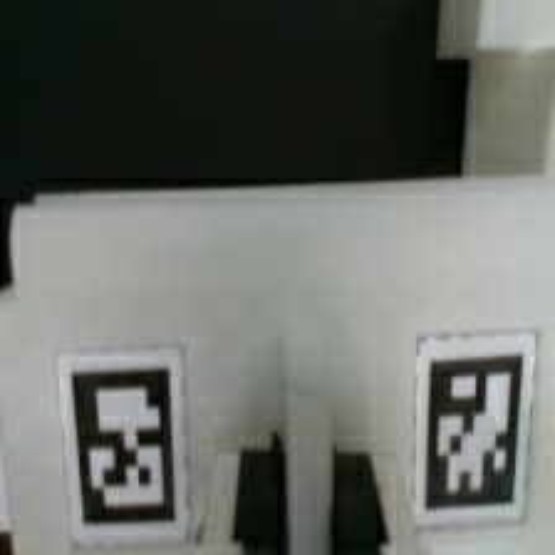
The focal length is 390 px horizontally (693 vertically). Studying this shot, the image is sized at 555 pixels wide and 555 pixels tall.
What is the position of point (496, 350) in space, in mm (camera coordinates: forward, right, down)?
(107, 59, 12)

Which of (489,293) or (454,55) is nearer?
(489,293)

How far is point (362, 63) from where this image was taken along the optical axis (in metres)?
0.14

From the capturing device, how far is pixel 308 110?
13.9 centimetres

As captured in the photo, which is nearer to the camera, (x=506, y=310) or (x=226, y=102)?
(x=506, y=310)

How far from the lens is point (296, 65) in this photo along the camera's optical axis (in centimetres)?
13.7

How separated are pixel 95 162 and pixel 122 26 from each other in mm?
29

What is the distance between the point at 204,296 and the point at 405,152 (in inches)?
3.19

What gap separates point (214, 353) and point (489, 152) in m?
0.10

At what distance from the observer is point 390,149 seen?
143mm

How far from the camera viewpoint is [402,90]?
139mm

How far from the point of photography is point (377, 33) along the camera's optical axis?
13.6 centimetres

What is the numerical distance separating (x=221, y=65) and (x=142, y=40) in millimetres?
27

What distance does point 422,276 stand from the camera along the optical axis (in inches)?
4.13

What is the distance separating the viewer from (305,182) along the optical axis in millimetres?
143

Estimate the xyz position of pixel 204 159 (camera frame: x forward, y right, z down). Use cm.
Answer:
(14.1, -2.8, -2.3)

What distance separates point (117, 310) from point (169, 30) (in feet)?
0.20

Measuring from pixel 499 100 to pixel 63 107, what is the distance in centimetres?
14.6

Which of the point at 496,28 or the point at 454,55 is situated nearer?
the point at 496,28

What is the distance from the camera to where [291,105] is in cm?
13.9

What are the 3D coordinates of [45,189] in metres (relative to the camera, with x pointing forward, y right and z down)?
(0.141, -0.085, -0.017)
